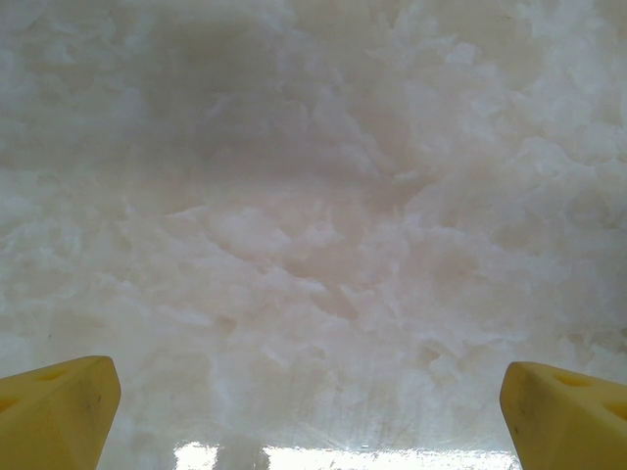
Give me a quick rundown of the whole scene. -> The view is filled by a glossy, cream-coloured surface with a cloudy marble pattern, and no objects are resting on it. Two yellow gripper fingers show at the lower left and lower right corners. Bright light reflects off the surface along the bottom edge, and a soft shadow falls across the upper part.
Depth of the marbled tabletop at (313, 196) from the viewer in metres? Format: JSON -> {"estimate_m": 0.223}
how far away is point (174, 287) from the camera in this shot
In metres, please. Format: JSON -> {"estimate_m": 0.212}
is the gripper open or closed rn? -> The gripper is open.
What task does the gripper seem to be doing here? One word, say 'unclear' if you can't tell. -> Unclear
